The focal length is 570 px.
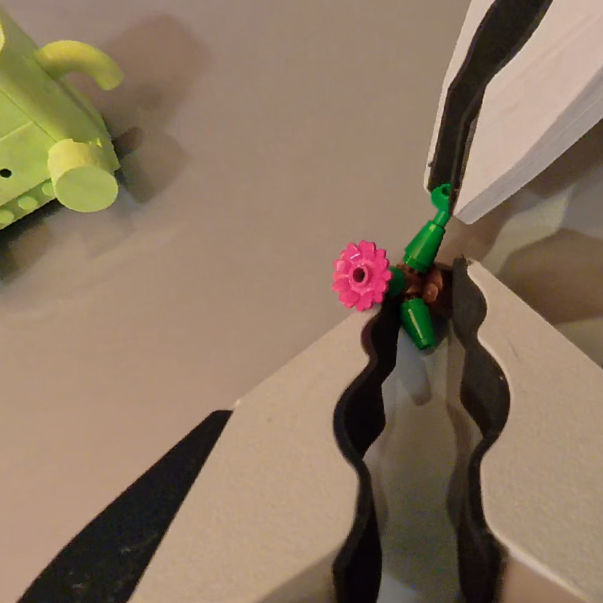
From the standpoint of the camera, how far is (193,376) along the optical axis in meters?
0.17

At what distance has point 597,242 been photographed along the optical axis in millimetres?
146

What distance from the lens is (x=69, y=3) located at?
232 mm

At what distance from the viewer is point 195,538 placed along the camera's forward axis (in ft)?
0.24

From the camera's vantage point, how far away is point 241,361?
16.7 centimetres

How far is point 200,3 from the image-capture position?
0.705 ft

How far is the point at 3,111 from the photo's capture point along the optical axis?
0.17 m

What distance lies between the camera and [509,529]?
6.7 centimetres

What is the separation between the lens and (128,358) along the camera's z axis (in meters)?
0.18
